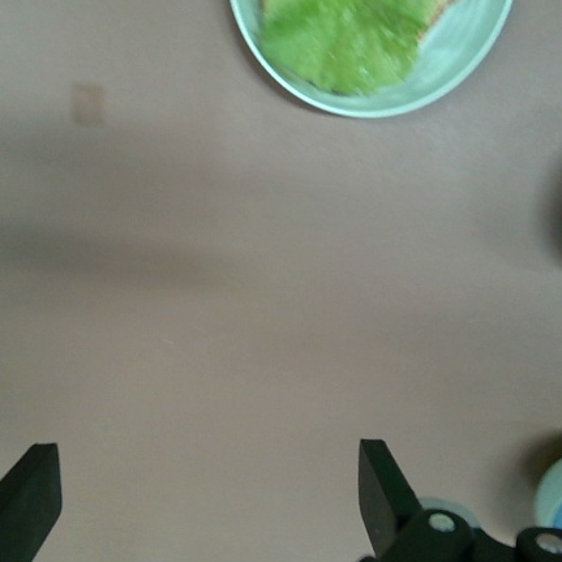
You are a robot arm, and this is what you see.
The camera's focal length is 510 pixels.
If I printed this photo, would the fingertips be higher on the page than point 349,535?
Yes.

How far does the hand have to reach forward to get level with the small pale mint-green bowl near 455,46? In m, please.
To be level with the small pale mint-green bowl near 455,46, the gripper must still advance 0.217 m.

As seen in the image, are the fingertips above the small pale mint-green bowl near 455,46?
No.

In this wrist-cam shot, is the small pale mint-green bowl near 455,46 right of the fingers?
Yes.

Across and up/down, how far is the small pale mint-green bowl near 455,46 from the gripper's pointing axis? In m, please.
To line the gripper up with the small pale mint-green bowl near 455,46 in its own frame, it should move 0.163 m to the right and 0.199 m up.

